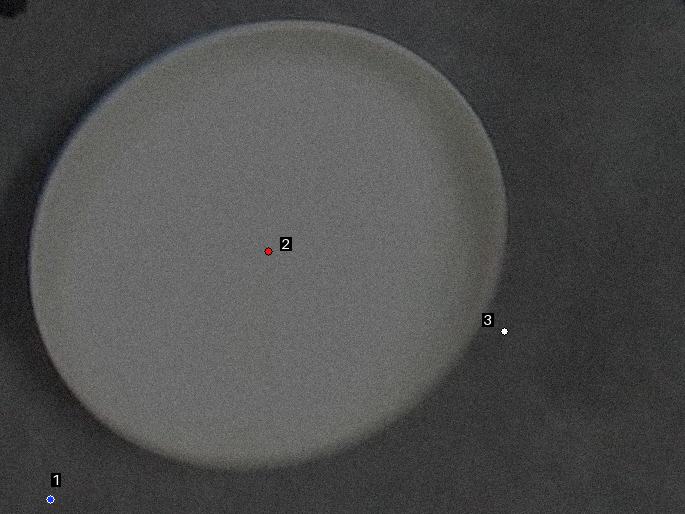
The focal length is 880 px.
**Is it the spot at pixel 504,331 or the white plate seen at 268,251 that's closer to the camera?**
white plate seen at 268,251

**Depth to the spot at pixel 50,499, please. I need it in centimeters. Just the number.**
41.2

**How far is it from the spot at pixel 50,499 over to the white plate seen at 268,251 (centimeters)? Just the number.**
14.9

